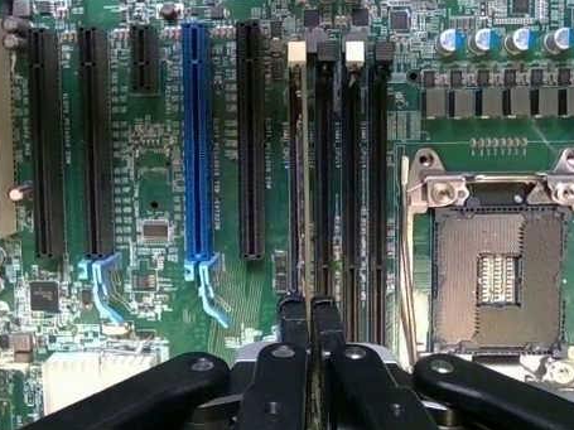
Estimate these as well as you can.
> Looking at this photo, what's the depth of the green motherboard at [152, 172]? In cm, please. Digits only.
19.8
> Determine whether the empty processor socket at [497, 274] is narrower than 9.4 cm.
Yes
> distance camera the empty processor socket at [497, 274]
In cm, please. Digits only.
19.1
> The green motherboard at [152, 172] and the empty processor socket at [497, 274]: distance? In cm, please. Digits only.
14.1
